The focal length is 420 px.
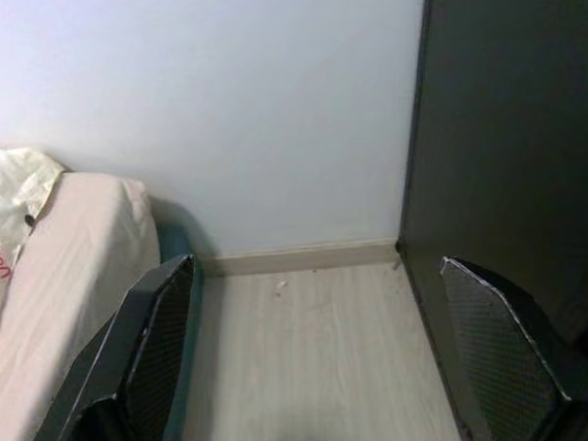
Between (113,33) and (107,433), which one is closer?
(107,433)

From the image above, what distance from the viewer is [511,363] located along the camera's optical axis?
0.08m

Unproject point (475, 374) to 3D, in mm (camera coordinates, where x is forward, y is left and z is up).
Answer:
(94, -40, -34)

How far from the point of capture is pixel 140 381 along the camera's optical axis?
7.1cm

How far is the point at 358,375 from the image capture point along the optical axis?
2.723 ft

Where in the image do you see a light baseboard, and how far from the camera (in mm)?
(299, 258), 995 mm

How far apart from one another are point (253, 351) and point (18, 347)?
1.569 feet

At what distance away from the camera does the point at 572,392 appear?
0.07 meters

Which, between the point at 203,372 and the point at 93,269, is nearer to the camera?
the point at 93,269

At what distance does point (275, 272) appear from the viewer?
1.02m

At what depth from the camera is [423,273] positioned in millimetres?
796

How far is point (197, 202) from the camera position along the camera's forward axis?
2.869 ft

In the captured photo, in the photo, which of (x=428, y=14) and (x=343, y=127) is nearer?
(x=428, y=14)

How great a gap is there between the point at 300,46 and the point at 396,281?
0.57m

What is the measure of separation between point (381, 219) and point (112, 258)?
55.0cm

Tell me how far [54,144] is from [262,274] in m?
0.53

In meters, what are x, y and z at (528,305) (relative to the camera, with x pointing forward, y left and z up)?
(0.084, -0.046, -0.017)

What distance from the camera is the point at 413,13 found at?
62.7cm
